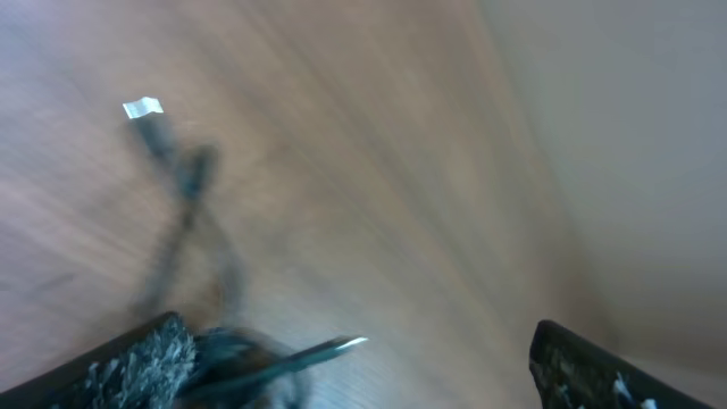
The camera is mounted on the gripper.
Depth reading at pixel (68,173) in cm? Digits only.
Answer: 13.3
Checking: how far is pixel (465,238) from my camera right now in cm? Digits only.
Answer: 34.6
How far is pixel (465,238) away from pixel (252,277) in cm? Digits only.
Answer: 22.1
